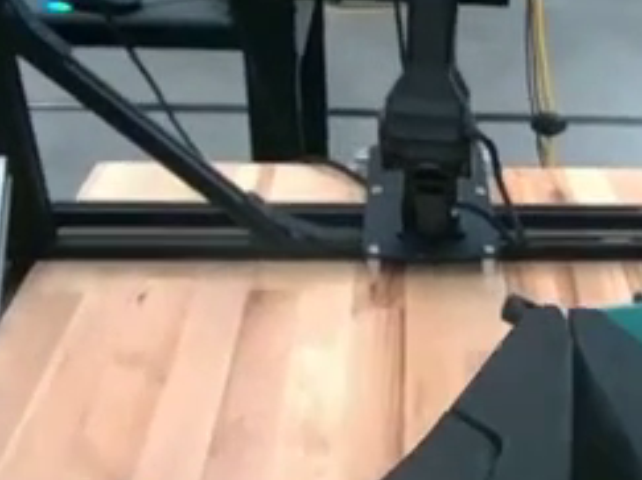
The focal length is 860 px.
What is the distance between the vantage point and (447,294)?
2.538ft

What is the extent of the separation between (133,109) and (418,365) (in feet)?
1.068

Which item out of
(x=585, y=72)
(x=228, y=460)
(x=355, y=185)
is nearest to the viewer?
(x=228, y=460)

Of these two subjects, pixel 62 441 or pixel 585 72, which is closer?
pixel 62 441

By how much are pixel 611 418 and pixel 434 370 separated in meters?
0.628

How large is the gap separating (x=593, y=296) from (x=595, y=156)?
2.185 meters

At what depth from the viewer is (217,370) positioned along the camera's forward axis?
711 millimetres

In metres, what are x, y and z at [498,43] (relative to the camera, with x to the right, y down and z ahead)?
(0.762, -0.849, 3.596)

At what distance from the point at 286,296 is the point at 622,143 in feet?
7.859

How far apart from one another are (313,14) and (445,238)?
732mm

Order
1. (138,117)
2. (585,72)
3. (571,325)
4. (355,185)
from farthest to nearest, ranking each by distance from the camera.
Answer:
(585,72) > (355,185) > (138,117) > (571,325)

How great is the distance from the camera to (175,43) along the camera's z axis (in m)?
1.235

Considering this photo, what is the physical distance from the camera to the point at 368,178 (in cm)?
90.4

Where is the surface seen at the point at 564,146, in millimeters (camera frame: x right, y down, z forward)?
(845, -326, 2881)

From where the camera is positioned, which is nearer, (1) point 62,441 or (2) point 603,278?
(1) point 62,441

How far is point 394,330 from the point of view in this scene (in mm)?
737

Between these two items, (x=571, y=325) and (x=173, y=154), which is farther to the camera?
(x=173, y=154)

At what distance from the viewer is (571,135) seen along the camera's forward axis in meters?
2.934

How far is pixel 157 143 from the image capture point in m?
0.778

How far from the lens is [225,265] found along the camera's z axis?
0.833 metres

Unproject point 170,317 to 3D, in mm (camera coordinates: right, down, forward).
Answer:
(-122, 65, 770)

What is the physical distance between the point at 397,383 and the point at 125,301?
0.850ft

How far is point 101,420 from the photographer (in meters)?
0.674
